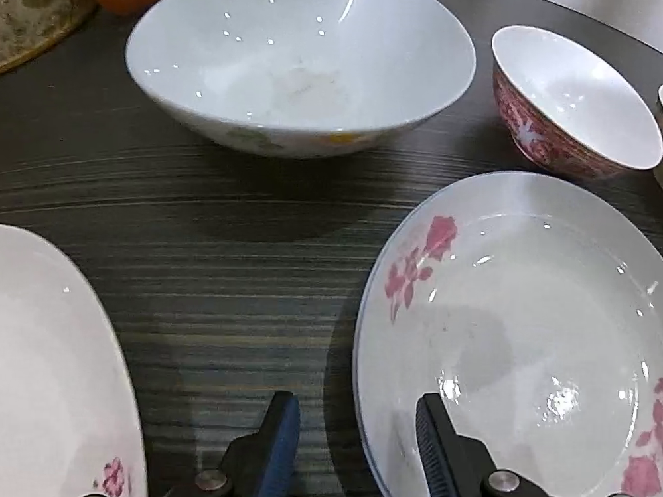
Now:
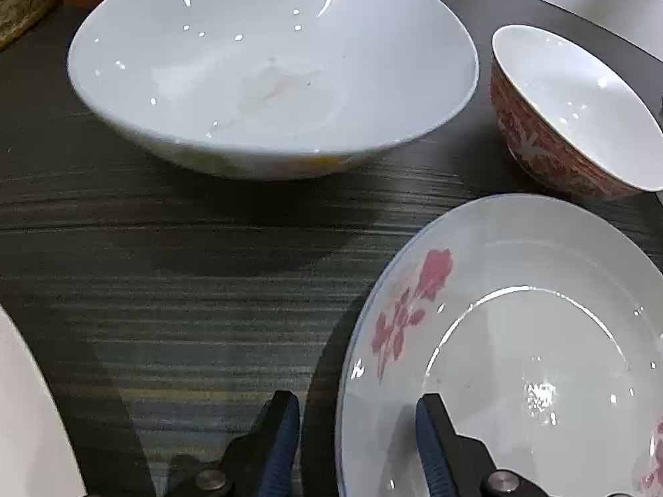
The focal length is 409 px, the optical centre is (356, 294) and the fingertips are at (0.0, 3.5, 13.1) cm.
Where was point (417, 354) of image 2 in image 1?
[425, 306]
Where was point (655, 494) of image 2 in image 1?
[653, 450]
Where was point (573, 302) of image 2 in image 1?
[567, 268]
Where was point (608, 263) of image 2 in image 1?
[600, 233]
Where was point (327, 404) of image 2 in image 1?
[348, 348]
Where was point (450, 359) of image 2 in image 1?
[455, 311]
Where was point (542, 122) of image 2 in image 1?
[535, 110]
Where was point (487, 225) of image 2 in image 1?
[487, 197]
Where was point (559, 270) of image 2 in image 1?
[555, 239]
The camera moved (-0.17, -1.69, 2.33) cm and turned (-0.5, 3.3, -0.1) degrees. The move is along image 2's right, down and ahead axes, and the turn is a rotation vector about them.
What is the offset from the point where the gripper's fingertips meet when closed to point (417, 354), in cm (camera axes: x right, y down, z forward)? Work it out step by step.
Match in image 1: (425, 306)
Lens distortion: small
Corrected for the turn = (425, 306) rotated by (0.5, -3.3, 0.1) degrees = (401, 302)
Shift in y = 302 - 354 = -52 px
Pixels from centre = 302 - 294 = 8 px
Depth = (focal length * move down - pixels from centre * move ahead) / shift = (409 * (-1.69) - 8 * 2.33) / (-52) = (-691.21 - 18.64) / (-52) = -709.85 / (-52) = 13.7 cm
Right of the camera = (x - centre x) * depth / focal length = (417 - 356) * 13.7 / 409 = 2.0 cm
Down from the camera = (y - centre y) * depth / focal length = (354 - 294) * 13.7 / 409 = 2.0 cm
Offset = (right, down, depth) - fingertips = (2.0, 2.0, 13.7) - (0.0, 3.5, 13.1) = (2.0, -1.5, 0.6) cm
Would closing now pinch that exact spot? maybe
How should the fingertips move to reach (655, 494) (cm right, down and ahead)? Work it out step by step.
Match in image 1: (653, 450)
Lens distortion: too large to triangulate
Depth by eye: about 12.4 cm
Right of the camera: about 12.8 cm
Down from the camera: about 8.5 cm
Offset = (right, down, depth) - fingertips = (12.8, 8.5, 12.4) - (0.0, 3.5, 13.1) = (12.8, 5.0, -0.7) cm
Would closing now pinch that exact spot? no
